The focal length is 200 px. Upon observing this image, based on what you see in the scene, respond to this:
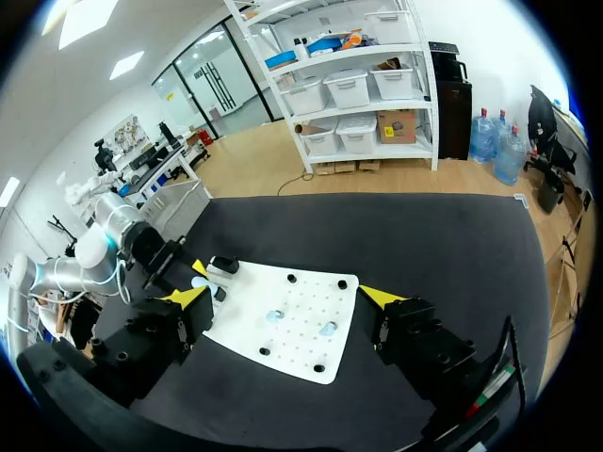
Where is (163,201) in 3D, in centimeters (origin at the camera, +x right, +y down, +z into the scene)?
(-53.2, -7.5, 71.8)

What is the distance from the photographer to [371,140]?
52.85 inches

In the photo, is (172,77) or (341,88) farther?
(172,77)

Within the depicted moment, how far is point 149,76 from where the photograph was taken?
2.959m

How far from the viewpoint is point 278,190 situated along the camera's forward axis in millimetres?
1869

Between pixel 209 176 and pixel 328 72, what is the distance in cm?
219.8

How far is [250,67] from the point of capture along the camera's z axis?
2.656 meters

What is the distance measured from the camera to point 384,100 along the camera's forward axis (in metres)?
1.101

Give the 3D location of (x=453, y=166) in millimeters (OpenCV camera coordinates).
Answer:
(1382, -454, 1214)

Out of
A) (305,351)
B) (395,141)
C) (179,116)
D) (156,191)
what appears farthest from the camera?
(179,116)

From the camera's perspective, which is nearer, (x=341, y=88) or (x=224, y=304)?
(x=224, y=304)

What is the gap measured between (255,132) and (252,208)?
3331mm

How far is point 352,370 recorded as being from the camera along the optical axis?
0.183m

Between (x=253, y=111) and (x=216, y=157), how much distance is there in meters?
1.169

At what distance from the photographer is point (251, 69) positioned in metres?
2.680

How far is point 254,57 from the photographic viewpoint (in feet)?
8.163

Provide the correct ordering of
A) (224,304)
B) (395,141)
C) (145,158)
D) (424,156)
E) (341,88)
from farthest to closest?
(145,158), (395,141), (424,156), (341,88), (224,304)

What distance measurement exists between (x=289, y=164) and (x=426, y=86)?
1.624 m

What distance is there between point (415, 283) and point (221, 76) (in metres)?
4.121

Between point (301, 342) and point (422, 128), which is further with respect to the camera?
point (422, 128)

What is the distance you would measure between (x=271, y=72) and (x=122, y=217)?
1.391 metres

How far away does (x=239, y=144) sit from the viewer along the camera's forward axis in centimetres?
323.3

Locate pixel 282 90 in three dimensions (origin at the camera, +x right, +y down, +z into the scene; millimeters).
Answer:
(-58, -983, 1290)
